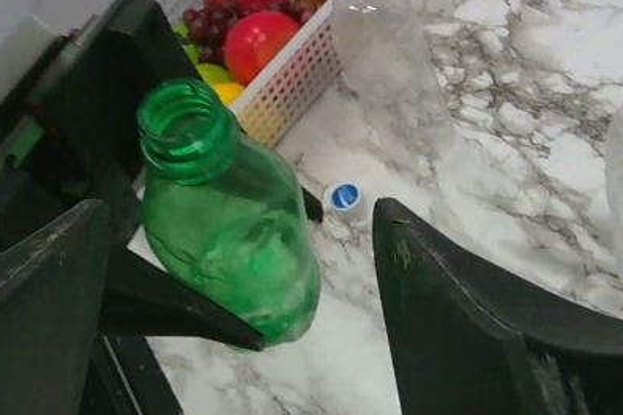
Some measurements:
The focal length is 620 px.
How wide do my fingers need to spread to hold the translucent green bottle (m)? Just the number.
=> 0.058
